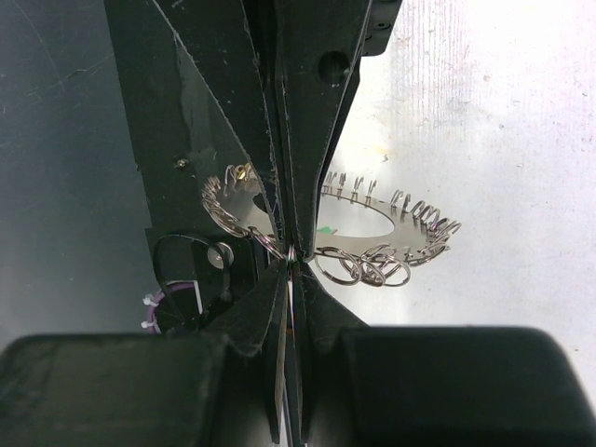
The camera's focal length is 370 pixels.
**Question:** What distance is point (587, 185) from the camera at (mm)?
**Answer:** 314 mm.

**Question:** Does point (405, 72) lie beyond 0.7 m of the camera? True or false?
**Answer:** False.

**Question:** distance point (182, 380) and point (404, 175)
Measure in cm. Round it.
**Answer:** 34 cm.

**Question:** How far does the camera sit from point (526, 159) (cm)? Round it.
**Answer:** 32 cm.

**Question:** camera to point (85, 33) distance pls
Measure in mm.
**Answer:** 372 mm.

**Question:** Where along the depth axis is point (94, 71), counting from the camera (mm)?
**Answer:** 380 mm.

